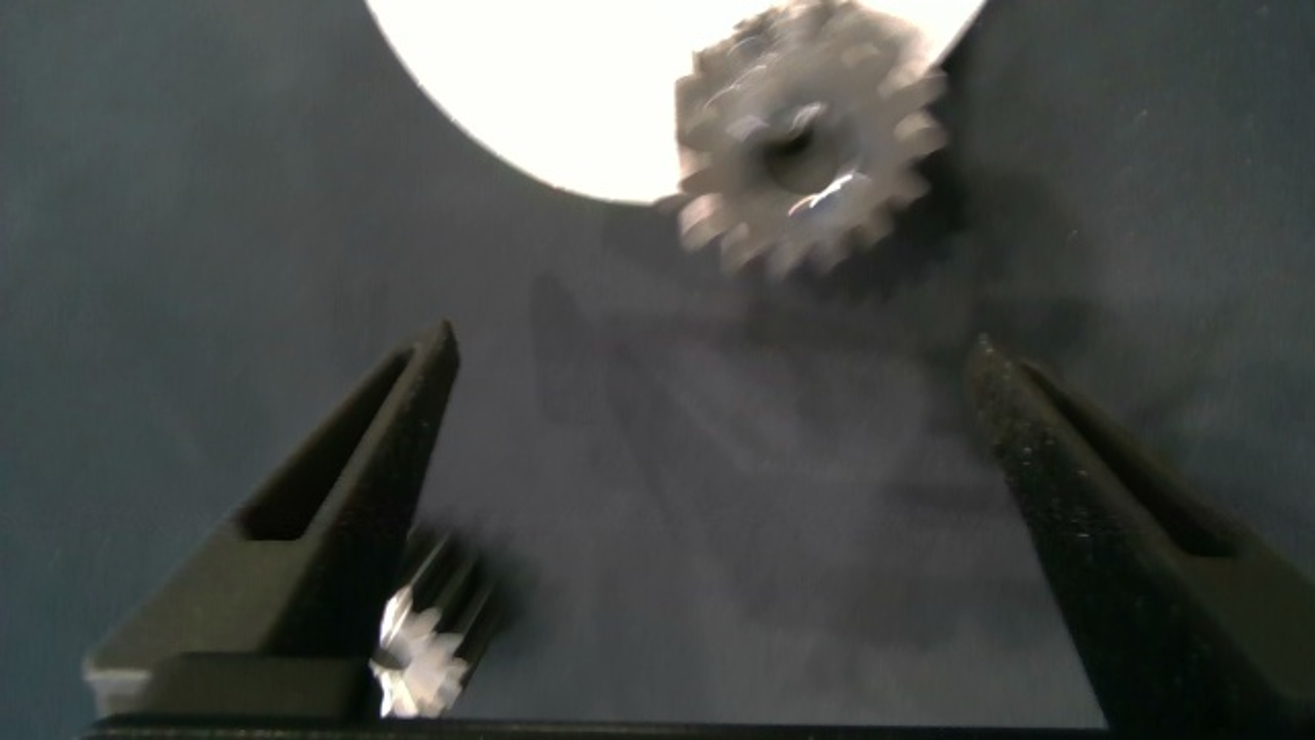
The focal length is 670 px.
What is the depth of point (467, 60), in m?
0.146
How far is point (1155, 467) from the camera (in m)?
0.090
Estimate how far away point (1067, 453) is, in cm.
9.3
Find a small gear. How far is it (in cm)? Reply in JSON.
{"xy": [806, 126], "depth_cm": 11.0}
